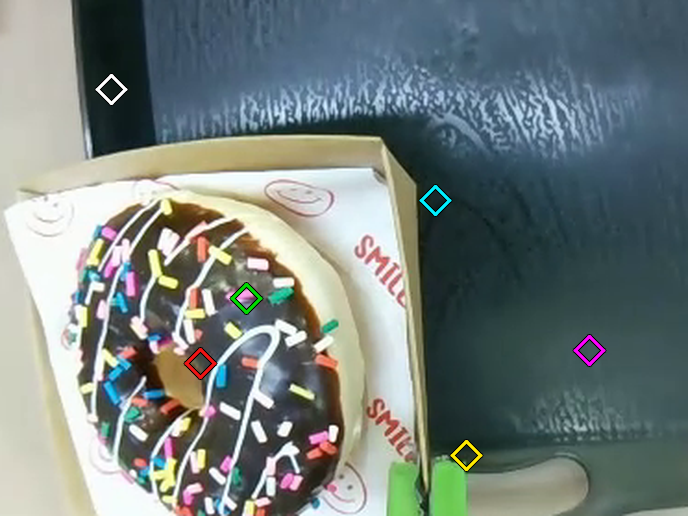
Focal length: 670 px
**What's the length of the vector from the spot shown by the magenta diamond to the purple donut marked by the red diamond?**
16.7 centimeters

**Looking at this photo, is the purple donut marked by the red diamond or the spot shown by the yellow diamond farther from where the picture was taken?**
The spot shown by the yellow diamond

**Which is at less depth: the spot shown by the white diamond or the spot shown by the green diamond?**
The spot shown by the green diamond

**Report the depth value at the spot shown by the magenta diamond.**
25.4 centimeters

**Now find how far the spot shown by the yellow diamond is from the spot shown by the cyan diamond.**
11.0 centimeters

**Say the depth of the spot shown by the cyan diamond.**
25.0 centimeters

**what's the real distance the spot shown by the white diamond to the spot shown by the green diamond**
14.8 centimeters

